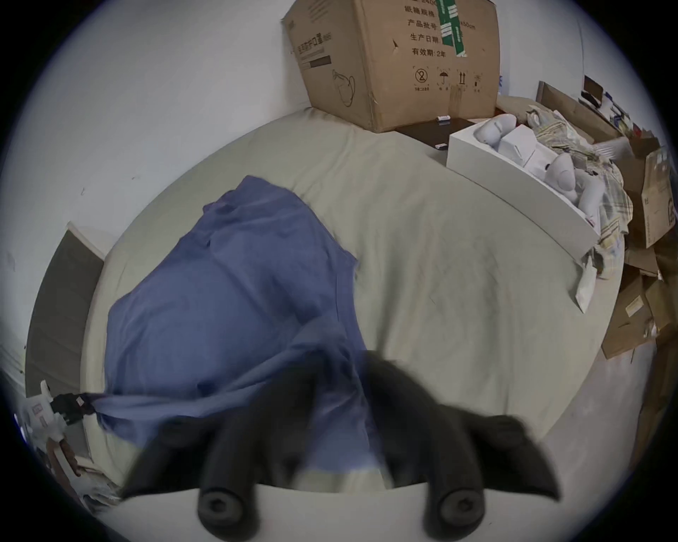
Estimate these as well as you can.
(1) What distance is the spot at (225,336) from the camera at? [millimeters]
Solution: 199 mm
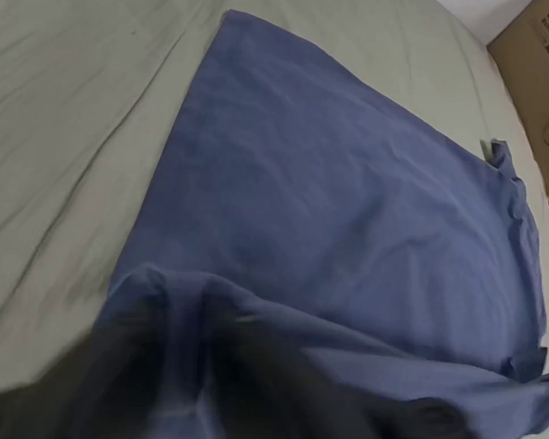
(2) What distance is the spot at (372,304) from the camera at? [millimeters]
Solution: 246 mm
